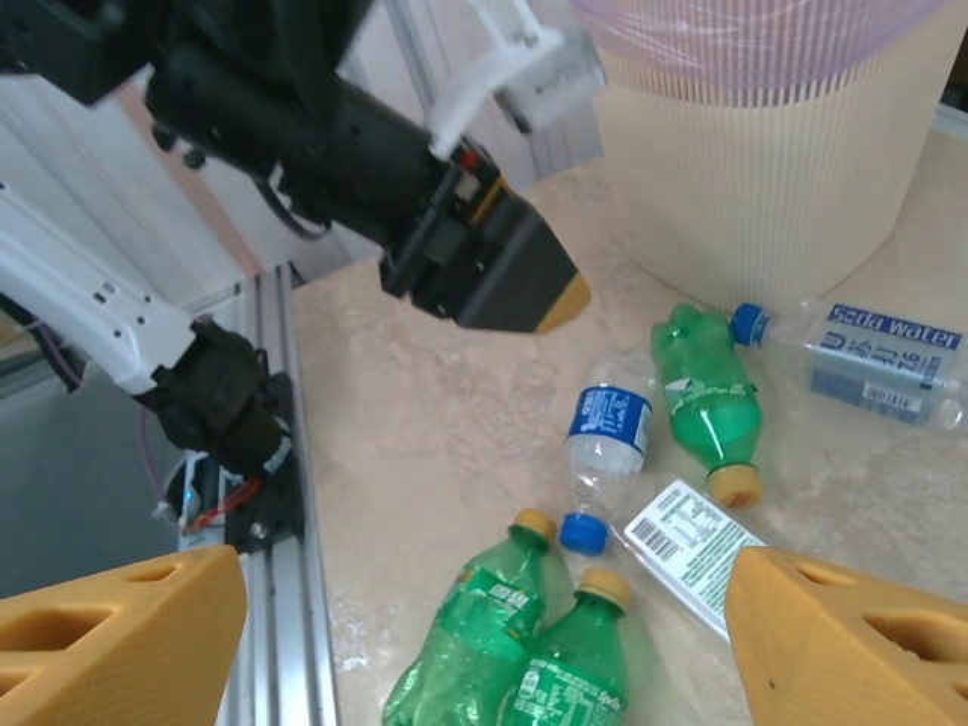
1. Is the white-labelled bottle near x=899, y=369 in the direction the gripper goes when it moves left in the camera image?
No.
2. Reading the picture like a line of English text, which of the blue cap near x=583, y=536 or the white-labelled bottle near x=899, y=369 would you reach last?
The white-labelled bottle.
